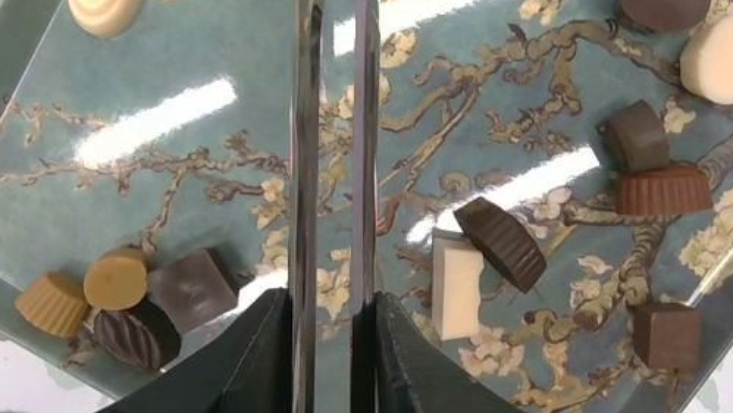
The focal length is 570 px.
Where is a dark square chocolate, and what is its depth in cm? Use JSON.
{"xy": [667, 328], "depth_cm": 22.2}
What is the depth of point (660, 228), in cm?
23.3
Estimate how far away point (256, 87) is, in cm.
22.3
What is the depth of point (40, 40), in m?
0.221
